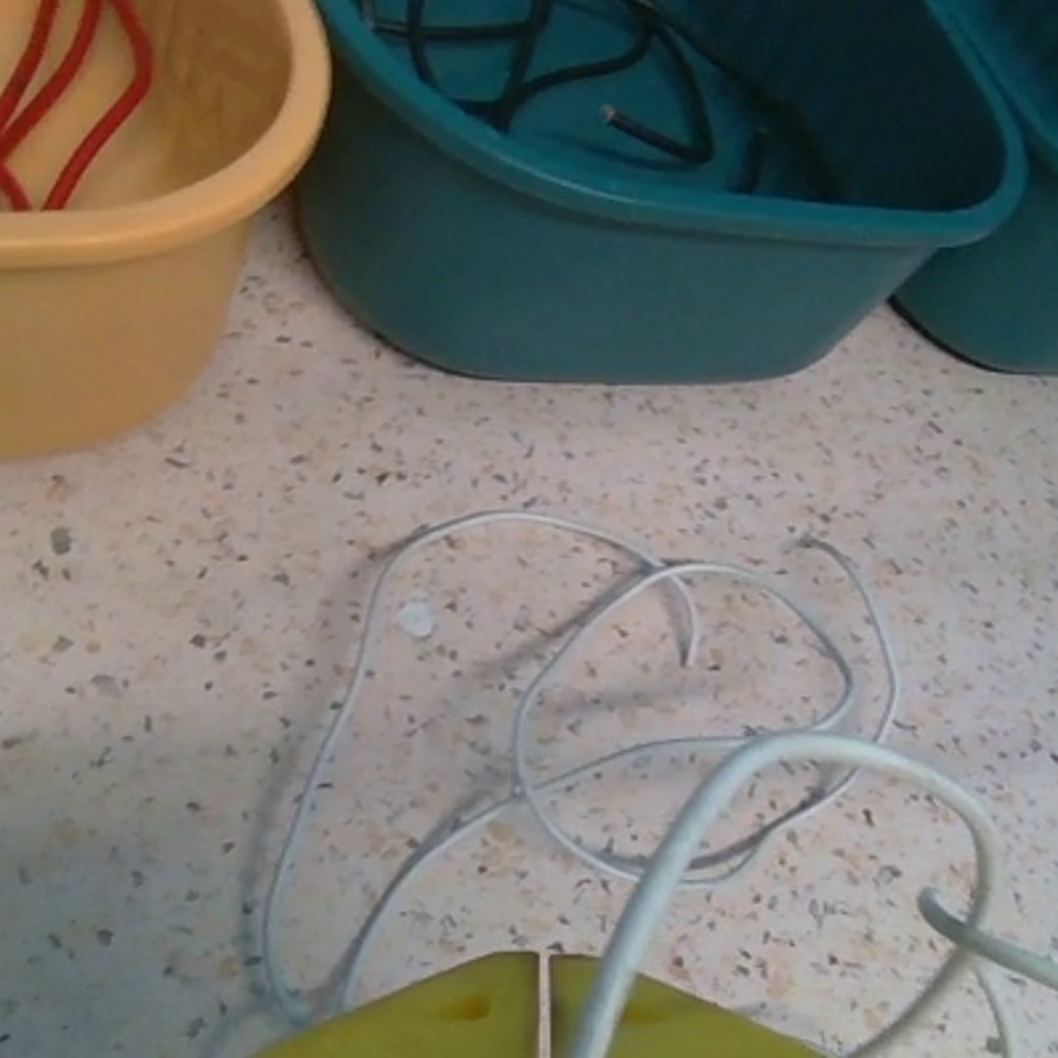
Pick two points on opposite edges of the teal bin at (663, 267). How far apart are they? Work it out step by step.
Actual size ≈ 15.0 cm
Edges: (299, 192), (1016, 192)
Apparent size = 1016 − 299 = 717 px
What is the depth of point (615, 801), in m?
0.193
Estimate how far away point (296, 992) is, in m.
0.158
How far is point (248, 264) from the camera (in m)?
0.222
